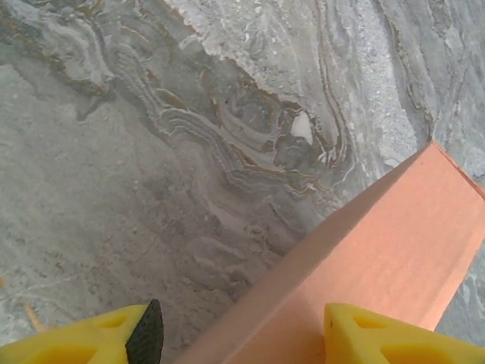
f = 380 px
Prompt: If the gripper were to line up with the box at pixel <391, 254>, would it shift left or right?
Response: right

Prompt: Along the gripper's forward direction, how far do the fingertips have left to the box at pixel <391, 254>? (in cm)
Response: 2.7 cm

